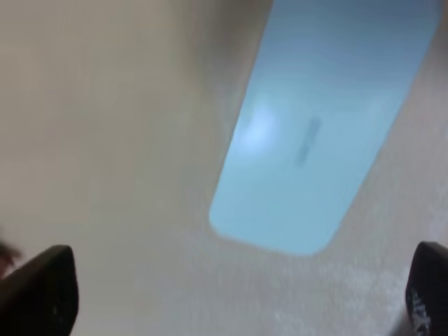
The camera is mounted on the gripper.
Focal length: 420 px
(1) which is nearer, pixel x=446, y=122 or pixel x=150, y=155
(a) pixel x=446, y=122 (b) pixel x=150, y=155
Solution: a
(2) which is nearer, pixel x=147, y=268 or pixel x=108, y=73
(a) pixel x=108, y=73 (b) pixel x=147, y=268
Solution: a
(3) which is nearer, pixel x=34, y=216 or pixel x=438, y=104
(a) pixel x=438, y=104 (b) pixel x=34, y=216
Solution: a
